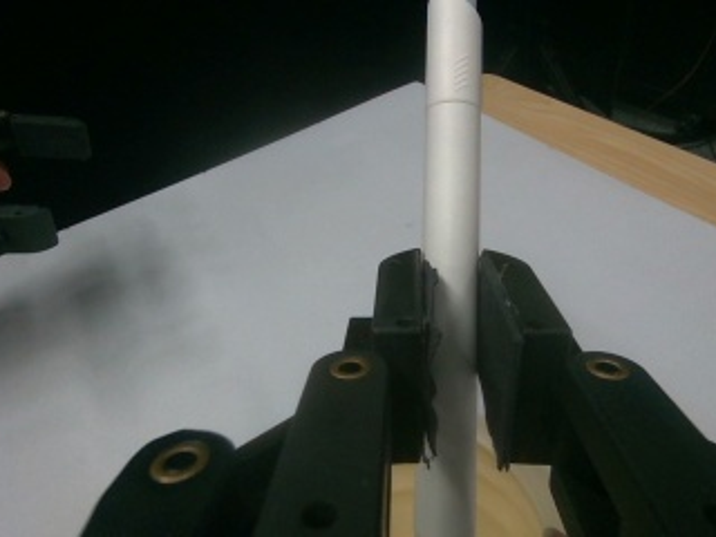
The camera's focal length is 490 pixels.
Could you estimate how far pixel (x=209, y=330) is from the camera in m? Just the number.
0.327
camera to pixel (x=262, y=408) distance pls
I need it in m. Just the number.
0.275
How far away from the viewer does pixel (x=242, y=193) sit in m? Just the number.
0.440
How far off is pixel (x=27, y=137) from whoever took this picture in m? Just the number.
0.322
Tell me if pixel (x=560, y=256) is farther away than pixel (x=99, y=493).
yes
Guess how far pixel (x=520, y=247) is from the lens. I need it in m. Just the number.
0.325
